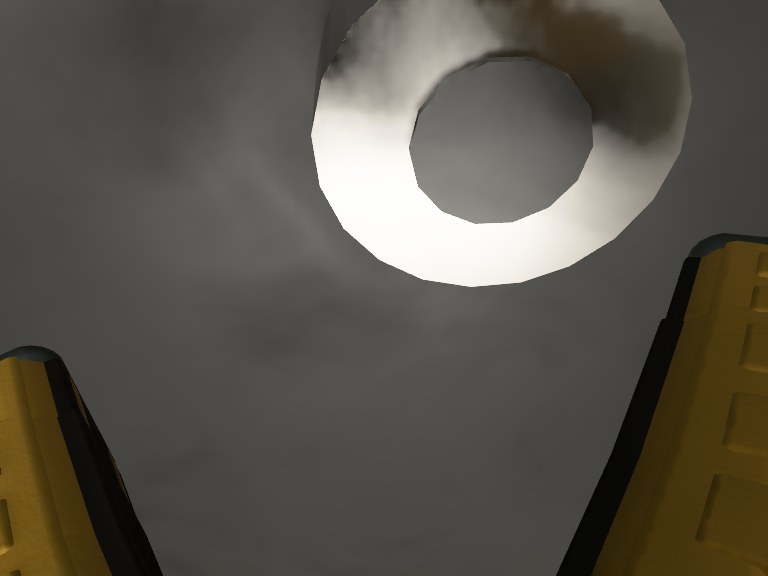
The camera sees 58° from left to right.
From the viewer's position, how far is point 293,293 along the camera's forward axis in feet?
0.633

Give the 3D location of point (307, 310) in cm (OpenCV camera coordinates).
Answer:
(-2.2, 0.6, 19.7)

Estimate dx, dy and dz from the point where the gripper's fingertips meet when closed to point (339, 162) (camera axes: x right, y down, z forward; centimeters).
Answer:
(-0.7, -3.9, 1.3)

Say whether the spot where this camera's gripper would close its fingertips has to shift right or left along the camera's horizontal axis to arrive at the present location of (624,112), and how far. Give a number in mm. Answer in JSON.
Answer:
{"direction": "right", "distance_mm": 45}

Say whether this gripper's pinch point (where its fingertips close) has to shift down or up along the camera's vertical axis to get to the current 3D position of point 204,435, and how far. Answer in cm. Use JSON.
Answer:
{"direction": "down", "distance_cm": 3.4}

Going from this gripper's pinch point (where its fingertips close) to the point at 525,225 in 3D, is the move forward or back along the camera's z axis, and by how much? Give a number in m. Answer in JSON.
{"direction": "forward", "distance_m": 0.024}

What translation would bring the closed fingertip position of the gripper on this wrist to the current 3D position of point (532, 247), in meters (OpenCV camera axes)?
(0.032, -0.024, 0.028)

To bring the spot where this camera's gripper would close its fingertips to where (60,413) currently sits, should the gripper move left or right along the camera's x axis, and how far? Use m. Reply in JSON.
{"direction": "left", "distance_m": 0.045}

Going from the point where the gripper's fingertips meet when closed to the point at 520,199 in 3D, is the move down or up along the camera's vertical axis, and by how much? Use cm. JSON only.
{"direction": "up", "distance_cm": 3.2}

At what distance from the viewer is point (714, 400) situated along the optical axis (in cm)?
7.6

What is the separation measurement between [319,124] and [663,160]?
66 mm

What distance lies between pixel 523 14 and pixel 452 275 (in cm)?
5.6

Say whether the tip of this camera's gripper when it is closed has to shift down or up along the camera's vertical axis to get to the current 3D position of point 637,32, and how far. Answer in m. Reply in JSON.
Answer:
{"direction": "up", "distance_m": 0.058}

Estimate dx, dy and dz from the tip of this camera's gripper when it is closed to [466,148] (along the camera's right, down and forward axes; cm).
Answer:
(1.6, -4.1, 1.0)

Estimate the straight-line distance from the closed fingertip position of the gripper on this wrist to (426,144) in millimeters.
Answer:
43

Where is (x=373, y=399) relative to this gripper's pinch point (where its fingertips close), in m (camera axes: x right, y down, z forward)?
(-0.002, 0.021, 0.106)

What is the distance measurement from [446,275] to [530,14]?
0.056 meters

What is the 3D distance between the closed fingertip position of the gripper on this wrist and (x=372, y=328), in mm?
86

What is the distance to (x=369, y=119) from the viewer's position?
0.125m

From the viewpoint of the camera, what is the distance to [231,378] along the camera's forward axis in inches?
8.44
